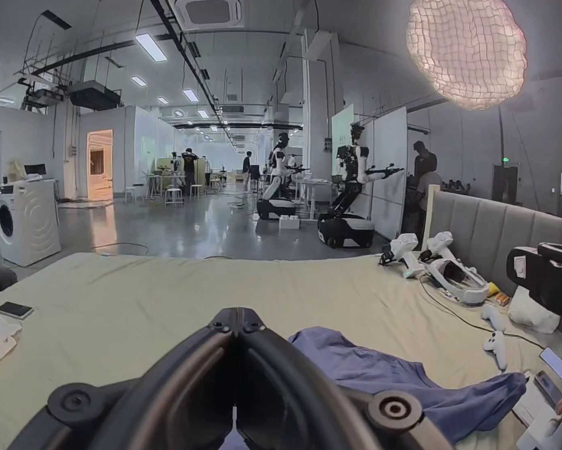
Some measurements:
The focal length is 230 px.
From the camera, how far is the point at 67,306? A rough figure will do. -> 0.47 m
Depth check: which is nearer the camera, the point at 263,43 or the point at 156,344? -> the point at 156,344
distance camera the point at 264,247
A rough figure will do. -> 2.78 m
Range to the point at 340,243? A rough figure will do. -> 2.76 m
Find the distance between the point at 290,264 and the camera. A rough figure will do. -> 1.03 m
What's the z-distance of the point at 366,272 from the camera? A rough figure will do. -> 0.97 m
